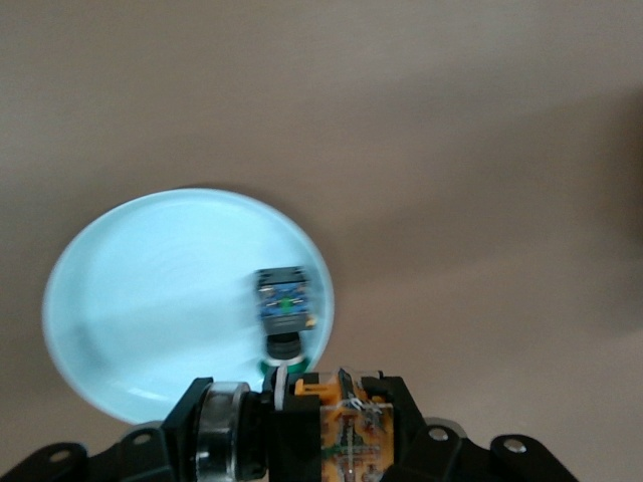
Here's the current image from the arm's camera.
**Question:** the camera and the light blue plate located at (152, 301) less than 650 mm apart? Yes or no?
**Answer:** yes

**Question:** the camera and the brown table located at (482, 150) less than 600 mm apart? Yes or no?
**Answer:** yes

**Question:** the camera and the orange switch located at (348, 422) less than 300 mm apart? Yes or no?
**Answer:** yes

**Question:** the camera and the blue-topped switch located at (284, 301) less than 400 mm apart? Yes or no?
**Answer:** yes

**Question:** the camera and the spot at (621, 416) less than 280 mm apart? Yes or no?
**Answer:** no

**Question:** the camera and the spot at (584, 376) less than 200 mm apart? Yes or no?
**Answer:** no

